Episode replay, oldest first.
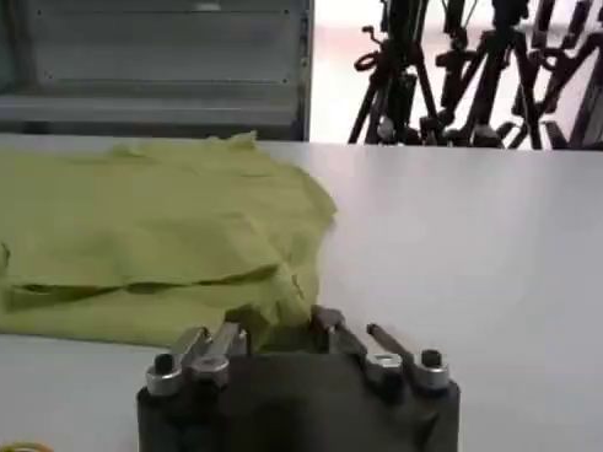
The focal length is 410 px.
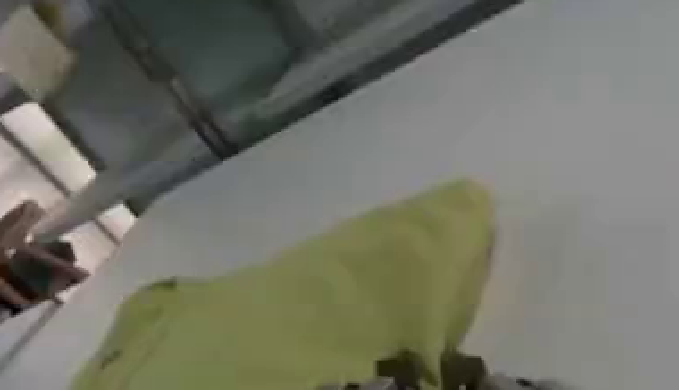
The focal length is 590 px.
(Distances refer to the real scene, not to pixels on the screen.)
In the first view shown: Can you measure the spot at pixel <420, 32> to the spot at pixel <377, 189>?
approximately 0.67 metres
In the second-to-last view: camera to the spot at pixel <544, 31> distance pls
approximately 1.14 metres
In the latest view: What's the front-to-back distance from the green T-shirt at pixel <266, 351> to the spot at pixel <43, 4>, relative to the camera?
approximately 1.07 metres
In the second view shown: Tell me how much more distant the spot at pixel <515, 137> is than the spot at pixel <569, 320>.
approximately 0.13 metres
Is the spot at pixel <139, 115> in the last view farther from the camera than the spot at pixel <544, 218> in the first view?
yes
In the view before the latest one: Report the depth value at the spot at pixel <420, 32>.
approximately 0.91 metres
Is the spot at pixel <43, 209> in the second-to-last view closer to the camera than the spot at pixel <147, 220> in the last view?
yes
